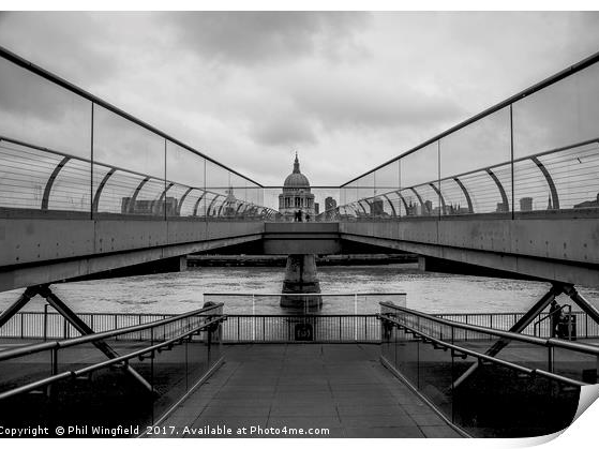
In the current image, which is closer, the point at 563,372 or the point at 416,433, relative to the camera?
the point at 563,372

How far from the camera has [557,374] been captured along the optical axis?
12.5 ft

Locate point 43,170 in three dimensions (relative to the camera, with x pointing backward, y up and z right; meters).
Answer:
(-3.97, 0.45, -2.17)

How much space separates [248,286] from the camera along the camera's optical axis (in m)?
46.8

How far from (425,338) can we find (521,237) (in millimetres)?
2353

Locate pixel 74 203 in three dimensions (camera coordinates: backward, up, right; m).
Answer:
(-4.35, 0.20, -2.09)

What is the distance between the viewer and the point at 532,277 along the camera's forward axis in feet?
15.4

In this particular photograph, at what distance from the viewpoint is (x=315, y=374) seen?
7644 millimetres

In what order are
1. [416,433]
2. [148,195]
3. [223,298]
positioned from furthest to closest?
[223,298] → [148,195] → [416,433]

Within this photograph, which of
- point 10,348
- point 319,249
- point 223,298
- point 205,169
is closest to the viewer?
point 10,348

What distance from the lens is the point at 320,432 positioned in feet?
14.1

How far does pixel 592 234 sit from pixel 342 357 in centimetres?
646

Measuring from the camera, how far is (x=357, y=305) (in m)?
12.0

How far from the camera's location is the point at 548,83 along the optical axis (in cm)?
389

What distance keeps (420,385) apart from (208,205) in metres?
5.36

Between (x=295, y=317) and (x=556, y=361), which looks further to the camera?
(x=295, y=317)

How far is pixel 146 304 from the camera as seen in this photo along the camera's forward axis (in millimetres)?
36585

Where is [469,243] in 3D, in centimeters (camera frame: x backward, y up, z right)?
(-551, -23, 206)

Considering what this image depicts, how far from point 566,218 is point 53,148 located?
439cm

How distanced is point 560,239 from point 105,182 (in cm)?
435

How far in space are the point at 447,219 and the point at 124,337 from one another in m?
4.48

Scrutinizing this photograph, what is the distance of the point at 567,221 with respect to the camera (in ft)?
11.8

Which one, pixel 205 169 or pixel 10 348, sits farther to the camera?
pixel 205 169
